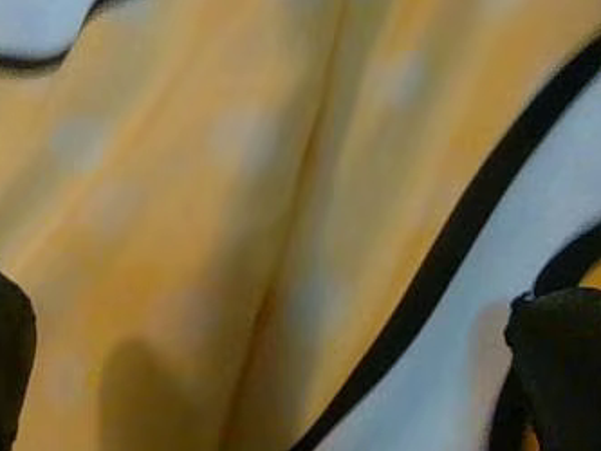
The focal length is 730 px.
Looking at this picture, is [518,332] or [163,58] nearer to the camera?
[518,332]

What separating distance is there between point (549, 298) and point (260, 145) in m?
0.059

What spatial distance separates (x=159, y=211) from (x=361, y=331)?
0.138 ft

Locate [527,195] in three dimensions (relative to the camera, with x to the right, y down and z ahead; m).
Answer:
(0.037, -0.005, 0.126)

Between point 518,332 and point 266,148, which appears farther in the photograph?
point 266,148

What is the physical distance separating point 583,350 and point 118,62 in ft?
0.354

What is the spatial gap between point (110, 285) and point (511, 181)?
71 mm

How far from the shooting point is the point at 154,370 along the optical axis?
0.402 feet

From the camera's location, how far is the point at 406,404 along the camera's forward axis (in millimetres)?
119

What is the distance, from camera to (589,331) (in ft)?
0.290

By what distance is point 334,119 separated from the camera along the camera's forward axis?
0.448ft

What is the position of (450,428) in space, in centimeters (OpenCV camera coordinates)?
(2.3, 3.2, 11.7)

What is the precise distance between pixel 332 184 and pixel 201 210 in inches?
0.94

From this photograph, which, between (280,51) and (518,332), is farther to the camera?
(280,51)

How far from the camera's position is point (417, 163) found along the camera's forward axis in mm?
131

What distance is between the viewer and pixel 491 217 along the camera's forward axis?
126 millimetres

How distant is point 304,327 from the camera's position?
12.6 centimetres

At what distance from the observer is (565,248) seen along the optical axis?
123 millimetres

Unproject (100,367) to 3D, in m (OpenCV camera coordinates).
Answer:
(-0.034, 0.025, 0.124)

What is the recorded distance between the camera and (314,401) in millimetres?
122
